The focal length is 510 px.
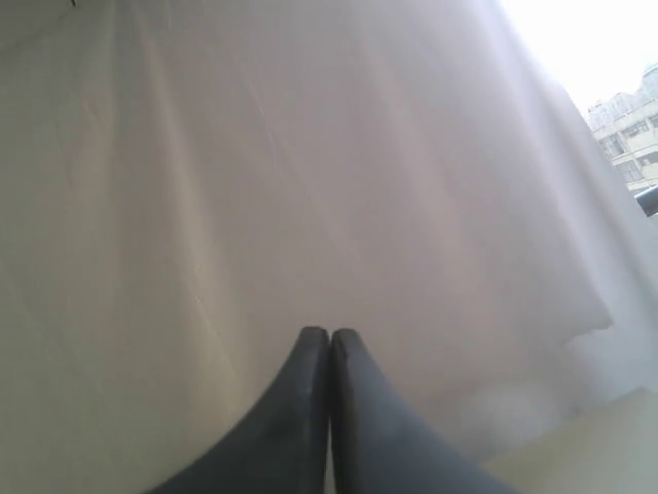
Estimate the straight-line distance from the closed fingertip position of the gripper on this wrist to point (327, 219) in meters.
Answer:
0.612

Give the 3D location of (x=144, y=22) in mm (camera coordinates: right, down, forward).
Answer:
(-272, -297, 761)

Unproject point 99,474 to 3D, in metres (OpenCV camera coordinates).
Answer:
(-0.329, 0.365, 0.738)

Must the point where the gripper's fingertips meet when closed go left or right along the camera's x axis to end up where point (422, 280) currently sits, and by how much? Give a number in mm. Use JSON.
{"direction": "right", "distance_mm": 135}

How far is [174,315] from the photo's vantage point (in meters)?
0.740

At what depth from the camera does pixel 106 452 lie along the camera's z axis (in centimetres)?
73.8

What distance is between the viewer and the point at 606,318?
2.274 feet

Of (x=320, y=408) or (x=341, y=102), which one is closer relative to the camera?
(x=320, y=408)

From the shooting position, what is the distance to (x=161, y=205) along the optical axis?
747 millimetres

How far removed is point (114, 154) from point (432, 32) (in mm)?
498

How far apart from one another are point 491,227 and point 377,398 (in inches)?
26.34

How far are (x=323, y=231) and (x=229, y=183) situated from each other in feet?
0.507

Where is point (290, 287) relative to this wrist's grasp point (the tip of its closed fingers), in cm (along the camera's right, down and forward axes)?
(-5.3, 6.3, 61.1)

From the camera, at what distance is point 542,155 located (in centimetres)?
70.8

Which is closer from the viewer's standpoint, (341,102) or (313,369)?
(313,369)

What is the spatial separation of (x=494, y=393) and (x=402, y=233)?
254 millimetres

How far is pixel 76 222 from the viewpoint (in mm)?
757

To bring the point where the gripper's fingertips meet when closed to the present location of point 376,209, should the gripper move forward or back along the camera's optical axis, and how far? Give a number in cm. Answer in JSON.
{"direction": "forward", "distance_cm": 60.7}

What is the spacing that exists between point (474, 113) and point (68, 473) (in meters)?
0.779

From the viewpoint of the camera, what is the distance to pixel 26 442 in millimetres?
743

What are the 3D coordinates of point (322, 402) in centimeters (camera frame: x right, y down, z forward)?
(-0.1, 3.1, 8.7)

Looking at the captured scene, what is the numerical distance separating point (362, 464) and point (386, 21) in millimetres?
752

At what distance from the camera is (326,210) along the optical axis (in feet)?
2.403

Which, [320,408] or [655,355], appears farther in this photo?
[655,355]

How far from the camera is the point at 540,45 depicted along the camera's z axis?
0.706 metres
